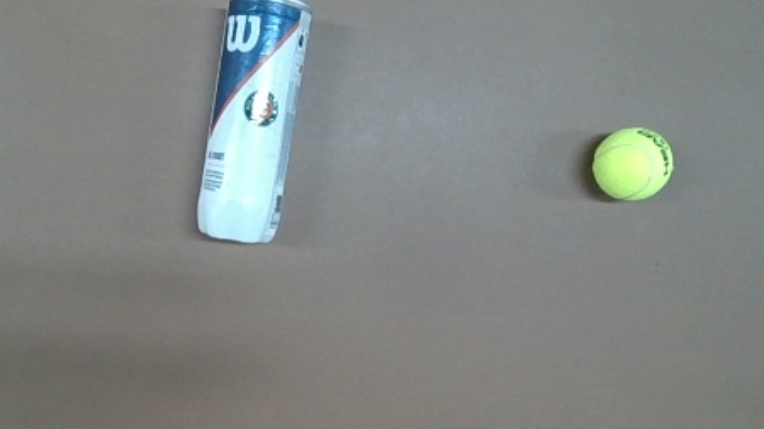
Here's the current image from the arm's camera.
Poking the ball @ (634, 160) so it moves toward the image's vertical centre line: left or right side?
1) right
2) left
1
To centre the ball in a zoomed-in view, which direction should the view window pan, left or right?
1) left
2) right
2
